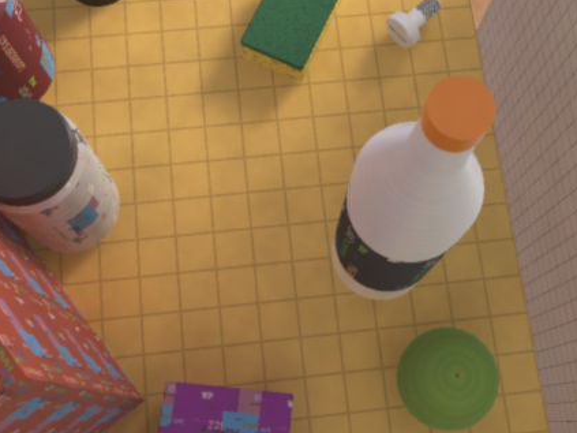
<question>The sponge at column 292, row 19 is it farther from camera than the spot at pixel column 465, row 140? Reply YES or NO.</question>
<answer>YES.</answer>
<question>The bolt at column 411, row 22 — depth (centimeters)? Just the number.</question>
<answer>65.6</answer>
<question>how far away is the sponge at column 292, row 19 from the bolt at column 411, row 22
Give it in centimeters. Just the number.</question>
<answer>9.7</answer>
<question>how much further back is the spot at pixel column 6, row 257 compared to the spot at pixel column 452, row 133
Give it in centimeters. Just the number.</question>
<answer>14.0</answer>
